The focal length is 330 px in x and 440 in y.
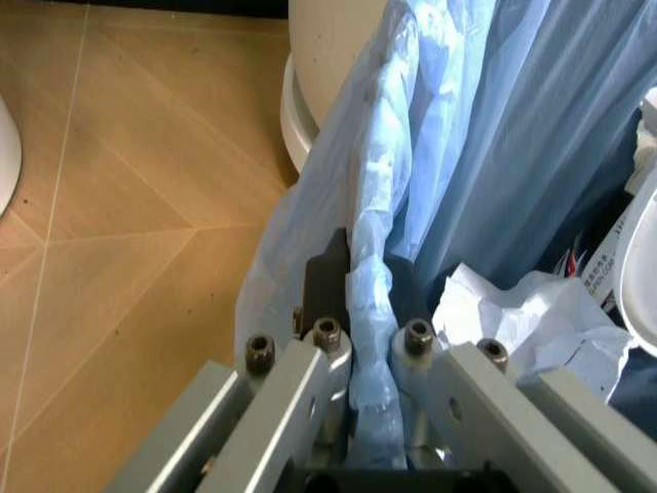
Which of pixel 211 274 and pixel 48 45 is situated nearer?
pixel 211 274

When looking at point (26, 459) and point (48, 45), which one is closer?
point (26, 459)

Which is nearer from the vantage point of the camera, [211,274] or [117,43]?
[211,274]

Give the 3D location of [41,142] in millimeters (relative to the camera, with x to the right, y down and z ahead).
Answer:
(-439, -121, 510)

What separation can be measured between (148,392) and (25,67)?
49.9 centimetres

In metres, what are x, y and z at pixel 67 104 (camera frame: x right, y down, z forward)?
(-0.432, -0.179, 0.552)

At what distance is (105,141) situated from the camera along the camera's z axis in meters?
0.537

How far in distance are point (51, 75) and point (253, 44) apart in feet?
1.205

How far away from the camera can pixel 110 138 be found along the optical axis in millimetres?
542

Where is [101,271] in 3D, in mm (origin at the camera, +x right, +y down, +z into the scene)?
(-304, 25, 447)

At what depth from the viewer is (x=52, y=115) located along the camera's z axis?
53.5 cm

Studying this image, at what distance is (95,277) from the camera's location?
17.40 inches

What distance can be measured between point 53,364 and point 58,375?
13mm

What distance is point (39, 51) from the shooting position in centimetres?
58.7

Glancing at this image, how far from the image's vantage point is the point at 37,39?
23.59 inches

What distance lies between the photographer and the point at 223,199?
0.539m

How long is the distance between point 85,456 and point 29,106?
17.36 inches

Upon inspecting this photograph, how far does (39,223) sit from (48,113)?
0.551ft

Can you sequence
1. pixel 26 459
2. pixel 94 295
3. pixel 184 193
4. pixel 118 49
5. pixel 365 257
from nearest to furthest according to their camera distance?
pixel 365 257 → pixel 26 459 → pixel 94 295 → pixel 184 193 → pixel 118 49

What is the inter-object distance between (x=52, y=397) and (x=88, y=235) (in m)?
0.168

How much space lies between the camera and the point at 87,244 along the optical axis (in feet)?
1.504

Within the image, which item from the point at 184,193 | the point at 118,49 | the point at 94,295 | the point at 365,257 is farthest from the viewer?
the point at 118,49

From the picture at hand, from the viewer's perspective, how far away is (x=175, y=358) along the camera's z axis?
0.421m
